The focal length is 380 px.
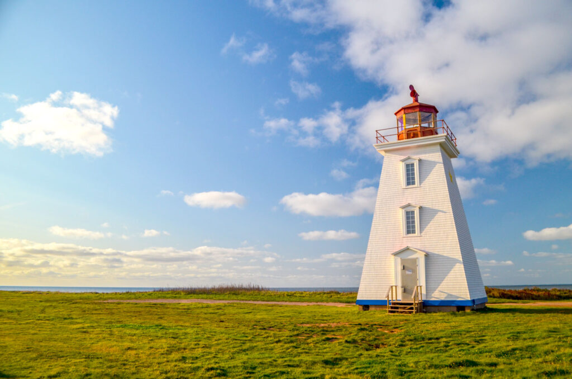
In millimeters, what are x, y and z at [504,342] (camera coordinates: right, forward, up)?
(6368, 11008, -4476)

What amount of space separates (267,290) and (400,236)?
27036 mm

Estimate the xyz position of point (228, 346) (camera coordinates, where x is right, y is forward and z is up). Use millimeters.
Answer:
(-1796, 11828, -4915)

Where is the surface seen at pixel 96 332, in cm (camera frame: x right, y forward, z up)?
(-713, 1422, -540)

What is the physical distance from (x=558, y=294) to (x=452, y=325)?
2678 cm

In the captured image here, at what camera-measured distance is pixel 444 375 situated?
837 cm

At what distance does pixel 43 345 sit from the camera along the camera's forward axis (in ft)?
37.8

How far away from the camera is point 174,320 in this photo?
18.6 metres

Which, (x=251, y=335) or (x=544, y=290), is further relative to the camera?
(x=544, y=290)

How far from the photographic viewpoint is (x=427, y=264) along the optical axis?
21.7 metres

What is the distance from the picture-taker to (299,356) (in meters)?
10.5

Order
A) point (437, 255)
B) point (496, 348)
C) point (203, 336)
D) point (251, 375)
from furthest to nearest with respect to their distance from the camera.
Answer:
point (437, 255) → point (203, 336) → point (496, 348) → point (251, 375)

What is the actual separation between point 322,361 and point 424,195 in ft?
51.3

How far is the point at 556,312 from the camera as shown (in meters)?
19.8

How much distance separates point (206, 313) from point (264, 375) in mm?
14878

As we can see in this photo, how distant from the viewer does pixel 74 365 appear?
9.25 meters

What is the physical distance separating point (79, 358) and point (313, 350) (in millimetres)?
6466

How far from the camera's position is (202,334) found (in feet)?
45.7

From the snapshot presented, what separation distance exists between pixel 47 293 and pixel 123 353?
135 feet

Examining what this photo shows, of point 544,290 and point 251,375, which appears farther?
point 544,290

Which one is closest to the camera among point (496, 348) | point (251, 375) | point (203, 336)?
point (251, 375)

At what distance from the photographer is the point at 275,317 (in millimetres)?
20078

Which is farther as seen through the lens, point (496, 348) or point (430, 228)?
point (430, 228)
